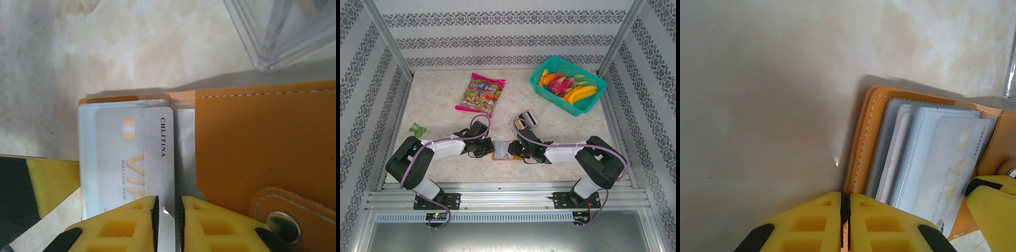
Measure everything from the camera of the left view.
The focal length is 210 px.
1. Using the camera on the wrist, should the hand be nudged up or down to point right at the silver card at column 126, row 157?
Up
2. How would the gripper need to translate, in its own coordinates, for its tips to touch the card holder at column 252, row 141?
Right 3 cm / up 4 cm / back 1 cm
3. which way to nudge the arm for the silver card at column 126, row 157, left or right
Left
